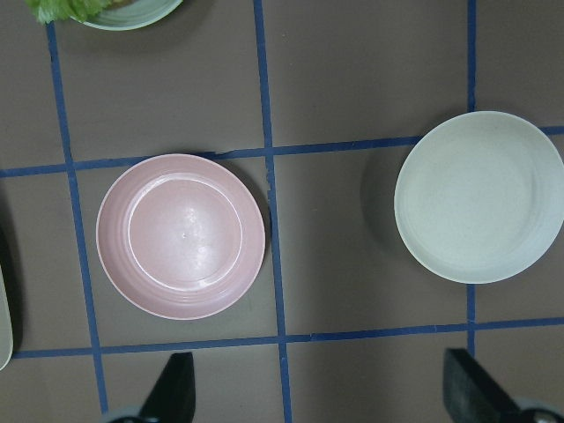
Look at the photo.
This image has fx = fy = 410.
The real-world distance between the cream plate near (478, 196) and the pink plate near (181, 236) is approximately 0.364 meters.
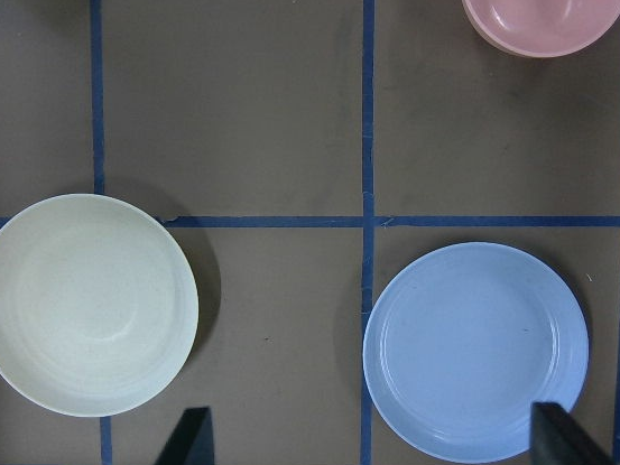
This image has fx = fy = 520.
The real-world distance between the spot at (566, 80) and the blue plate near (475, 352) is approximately 0.262 meters.
